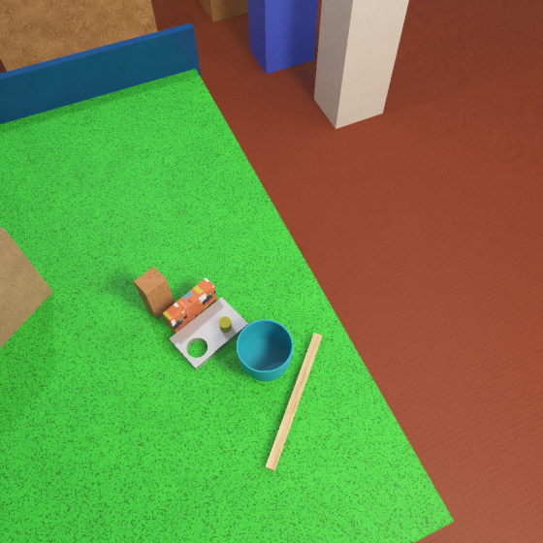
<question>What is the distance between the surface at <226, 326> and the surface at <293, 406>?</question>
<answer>0.173 metres</answer>
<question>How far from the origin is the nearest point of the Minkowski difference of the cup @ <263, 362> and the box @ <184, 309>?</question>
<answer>0.102 metres</answer>
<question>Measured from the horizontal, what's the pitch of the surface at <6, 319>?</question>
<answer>90 deg</answer>
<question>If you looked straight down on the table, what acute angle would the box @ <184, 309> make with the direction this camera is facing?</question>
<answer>45 deg</answer>
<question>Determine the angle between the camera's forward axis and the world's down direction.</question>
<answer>31 deg</answer>
